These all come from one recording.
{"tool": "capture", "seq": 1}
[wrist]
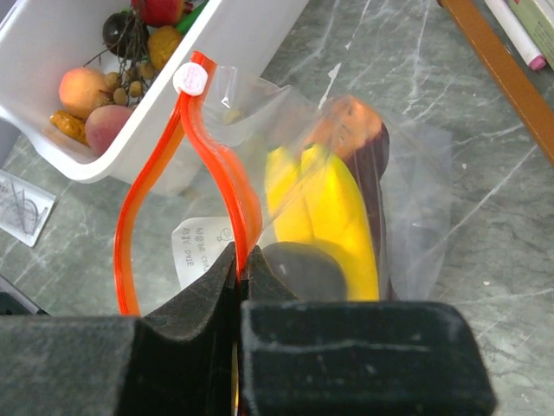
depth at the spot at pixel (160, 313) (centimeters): 7.9
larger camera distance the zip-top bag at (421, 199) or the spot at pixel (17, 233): spot at pixel (17, 233)
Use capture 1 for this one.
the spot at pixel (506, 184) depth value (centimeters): 34.2
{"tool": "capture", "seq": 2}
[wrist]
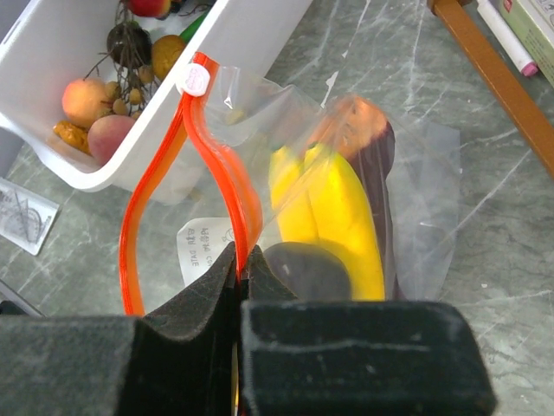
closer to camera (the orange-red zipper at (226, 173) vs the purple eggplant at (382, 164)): orange-red zipper
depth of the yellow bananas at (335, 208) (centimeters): 21.6
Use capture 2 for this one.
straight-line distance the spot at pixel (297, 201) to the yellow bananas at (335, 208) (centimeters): 2.2
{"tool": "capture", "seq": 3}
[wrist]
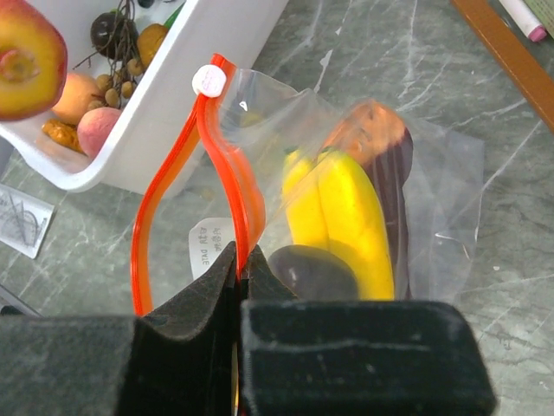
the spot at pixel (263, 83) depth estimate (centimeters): 19.3
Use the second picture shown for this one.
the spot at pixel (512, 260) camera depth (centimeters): 32.8
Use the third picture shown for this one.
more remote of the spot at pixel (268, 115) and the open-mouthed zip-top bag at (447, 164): open-mouthed zip-top bag at (447, 164)
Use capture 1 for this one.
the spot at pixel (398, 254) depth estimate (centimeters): 33.9
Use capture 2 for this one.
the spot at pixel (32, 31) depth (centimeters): 47.2
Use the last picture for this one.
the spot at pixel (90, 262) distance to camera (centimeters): 48.3
